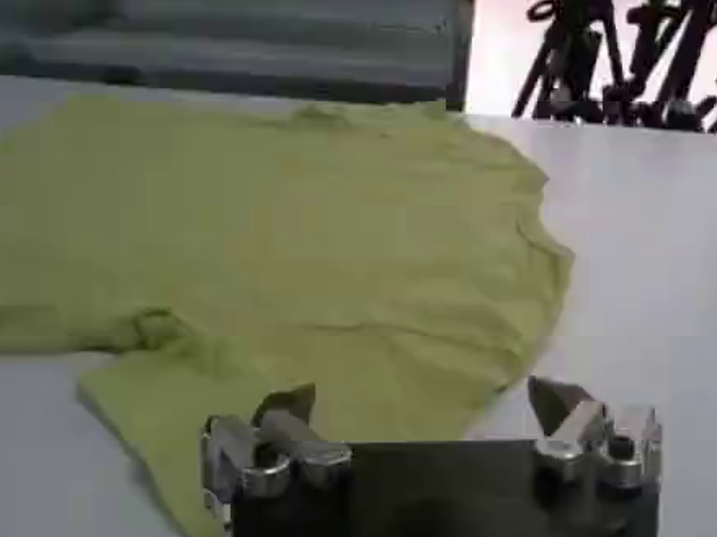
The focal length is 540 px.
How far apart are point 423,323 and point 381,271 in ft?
0.197

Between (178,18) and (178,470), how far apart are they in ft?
4.690

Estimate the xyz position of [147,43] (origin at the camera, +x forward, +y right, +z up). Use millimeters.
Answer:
(1202, -442, 477)

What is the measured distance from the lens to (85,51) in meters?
1.184

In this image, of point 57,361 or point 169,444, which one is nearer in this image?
point 169,444

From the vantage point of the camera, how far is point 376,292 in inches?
13.04

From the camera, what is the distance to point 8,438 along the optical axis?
0.246 meters

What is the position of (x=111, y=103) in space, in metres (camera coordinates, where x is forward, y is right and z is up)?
(0.640, -0.275, 0.185)

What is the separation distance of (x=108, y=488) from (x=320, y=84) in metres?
1.336

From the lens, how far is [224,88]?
4.979 ft

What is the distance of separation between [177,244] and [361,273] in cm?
12.9

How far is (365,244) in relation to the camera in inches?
14.95

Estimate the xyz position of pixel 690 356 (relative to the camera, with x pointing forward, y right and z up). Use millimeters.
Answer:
(281, 184, -49)

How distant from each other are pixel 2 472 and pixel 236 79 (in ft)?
4.558

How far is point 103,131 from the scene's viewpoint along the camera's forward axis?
562 millimetres

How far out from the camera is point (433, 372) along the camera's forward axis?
0.886 feet

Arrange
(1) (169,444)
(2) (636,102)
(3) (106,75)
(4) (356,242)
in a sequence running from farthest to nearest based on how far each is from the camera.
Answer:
(3) (106,75) → (2) (636,102) → (4) (356,242) → (1) (169,444)

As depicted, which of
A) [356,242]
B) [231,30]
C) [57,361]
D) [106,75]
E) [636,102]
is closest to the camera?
[57,361]

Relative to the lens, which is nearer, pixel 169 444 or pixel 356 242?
pixel 169 444

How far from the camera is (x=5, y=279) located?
13.48 inches

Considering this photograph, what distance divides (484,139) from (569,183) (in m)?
0.113

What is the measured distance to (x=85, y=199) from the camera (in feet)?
1.427
